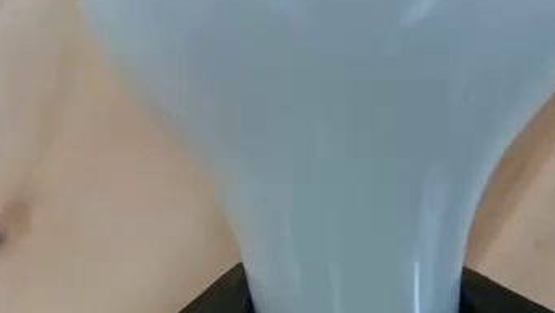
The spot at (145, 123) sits 17.0 cm from the camera.
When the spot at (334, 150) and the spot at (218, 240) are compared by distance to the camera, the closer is the spot at (334, 150).
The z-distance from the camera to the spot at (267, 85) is 7.8 cm.
